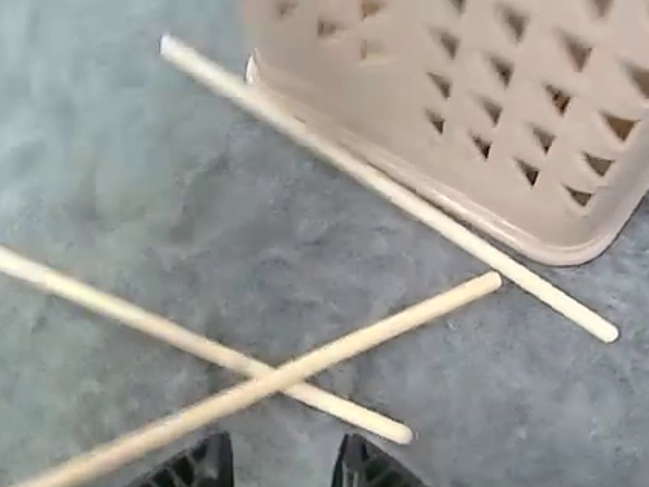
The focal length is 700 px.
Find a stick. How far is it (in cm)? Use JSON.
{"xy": [222, 82], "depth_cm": 26.0}
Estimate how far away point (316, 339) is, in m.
0.223
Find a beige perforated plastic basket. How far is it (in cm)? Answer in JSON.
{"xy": [523, 97], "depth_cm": 16.8}
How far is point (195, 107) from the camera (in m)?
0.259
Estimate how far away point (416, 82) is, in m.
0.189
